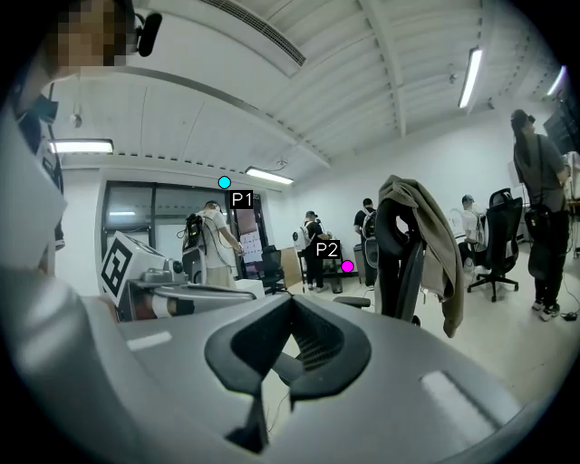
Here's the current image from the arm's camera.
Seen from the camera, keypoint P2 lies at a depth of 2.9 m.
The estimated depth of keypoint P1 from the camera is 2.8 m.
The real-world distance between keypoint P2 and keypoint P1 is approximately 3.3 m.
